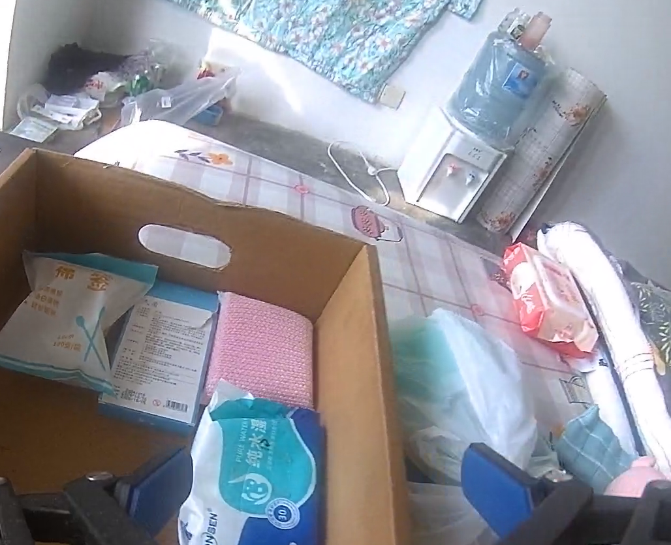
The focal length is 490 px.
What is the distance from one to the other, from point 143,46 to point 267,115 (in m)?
0.586

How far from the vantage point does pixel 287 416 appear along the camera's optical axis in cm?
32.6

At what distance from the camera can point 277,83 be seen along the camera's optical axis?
1.841m

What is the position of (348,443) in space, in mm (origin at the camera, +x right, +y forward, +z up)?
(9, 292, -106)

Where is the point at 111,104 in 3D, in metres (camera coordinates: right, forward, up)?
(-0.766, 1.513, 0.607)

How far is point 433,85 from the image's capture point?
6.054 feet

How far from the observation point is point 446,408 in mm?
325

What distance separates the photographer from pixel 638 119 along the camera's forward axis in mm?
1814

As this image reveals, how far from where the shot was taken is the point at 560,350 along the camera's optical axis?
61.4 centimetres

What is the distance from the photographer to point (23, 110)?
4.282 feet

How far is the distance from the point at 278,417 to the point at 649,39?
2.173m

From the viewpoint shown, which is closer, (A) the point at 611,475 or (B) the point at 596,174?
(A) the point at 611,475

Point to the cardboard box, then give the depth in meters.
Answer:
(362,349), 0.324 meters

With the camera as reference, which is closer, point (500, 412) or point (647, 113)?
point (500, 412)

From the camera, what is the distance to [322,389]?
36.4cm

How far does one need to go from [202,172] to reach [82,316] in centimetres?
33.0

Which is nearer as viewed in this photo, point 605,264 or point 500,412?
point 500,412

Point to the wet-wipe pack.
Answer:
(258, 493)

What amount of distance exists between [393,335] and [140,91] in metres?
1.529
